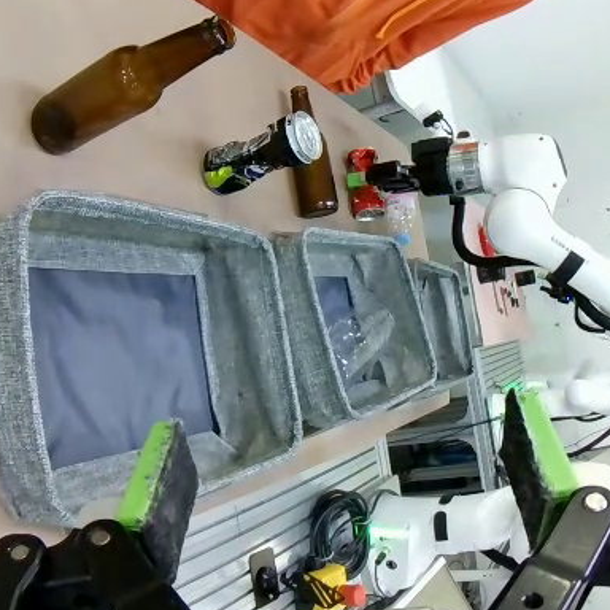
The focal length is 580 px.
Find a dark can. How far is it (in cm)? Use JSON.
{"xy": [293, 140], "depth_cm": 56.7}
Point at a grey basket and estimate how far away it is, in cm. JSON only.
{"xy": [65, 232], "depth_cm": 42.9}
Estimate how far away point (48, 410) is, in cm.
38.5
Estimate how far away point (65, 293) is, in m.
0.425
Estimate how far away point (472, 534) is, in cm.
94.3
